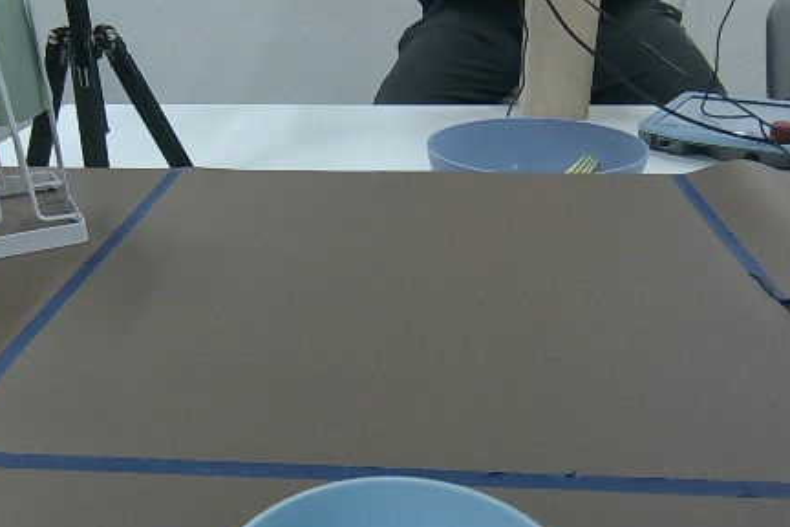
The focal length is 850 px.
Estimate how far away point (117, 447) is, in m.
0.358
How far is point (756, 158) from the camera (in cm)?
101.1
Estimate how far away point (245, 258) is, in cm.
53.4
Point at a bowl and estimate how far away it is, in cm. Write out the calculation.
Position in the image: (496, 143)
Opposite edges: (428, 145), (646, 145)
Size in pixels = 646 - 428 = 218 px
Real size ≈ 19.7 cm
Distance from the camera = focal length * real size / size in pixels = 850 * 19.7 / 218 = 76.8 cm
